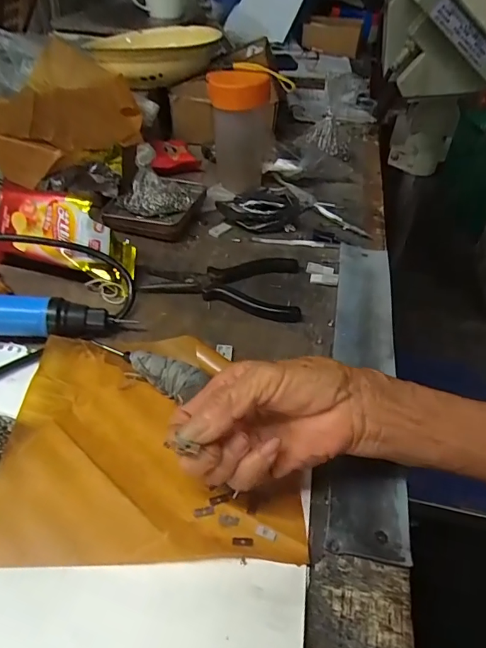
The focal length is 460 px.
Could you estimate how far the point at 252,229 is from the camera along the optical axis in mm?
551

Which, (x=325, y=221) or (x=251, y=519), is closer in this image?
(x=251, y=519)

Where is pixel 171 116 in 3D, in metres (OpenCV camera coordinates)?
(-0.118, -0.342, 0.759)

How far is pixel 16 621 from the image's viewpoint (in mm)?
246

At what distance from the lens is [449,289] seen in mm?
1587

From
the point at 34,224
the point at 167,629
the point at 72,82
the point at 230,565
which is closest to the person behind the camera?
the point at 167,629

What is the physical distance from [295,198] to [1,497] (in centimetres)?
47.4

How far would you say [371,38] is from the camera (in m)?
1.534

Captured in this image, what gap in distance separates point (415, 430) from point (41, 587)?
0.756 feet

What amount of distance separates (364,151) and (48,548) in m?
0.726

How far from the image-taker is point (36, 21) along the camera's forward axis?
1.376 m

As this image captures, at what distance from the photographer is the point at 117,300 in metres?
0.451

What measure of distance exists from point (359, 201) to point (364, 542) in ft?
1.535

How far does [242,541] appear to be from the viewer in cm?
27.8

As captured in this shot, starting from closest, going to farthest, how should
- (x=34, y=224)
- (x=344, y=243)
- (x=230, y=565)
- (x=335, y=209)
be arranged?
(x=230, y=565)
(x=34, y=224)
(x=344, y=243)
(x=335, y=209)

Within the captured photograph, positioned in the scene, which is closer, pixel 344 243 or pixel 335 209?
pixel 344 243

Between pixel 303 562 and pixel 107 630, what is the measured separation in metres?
0.113

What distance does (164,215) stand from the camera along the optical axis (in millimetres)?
549

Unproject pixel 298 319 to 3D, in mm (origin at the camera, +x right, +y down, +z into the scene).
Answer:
(52, -4, 434)

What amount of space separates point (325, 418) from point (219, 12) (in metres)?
1.850

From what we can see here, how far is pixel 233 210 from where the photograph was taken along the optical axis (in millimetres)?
553

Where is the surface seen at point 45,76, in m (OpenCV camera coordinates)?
(-0.294, -0.368, 0.685)

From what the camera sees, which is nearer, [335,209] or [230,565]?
[230,565]
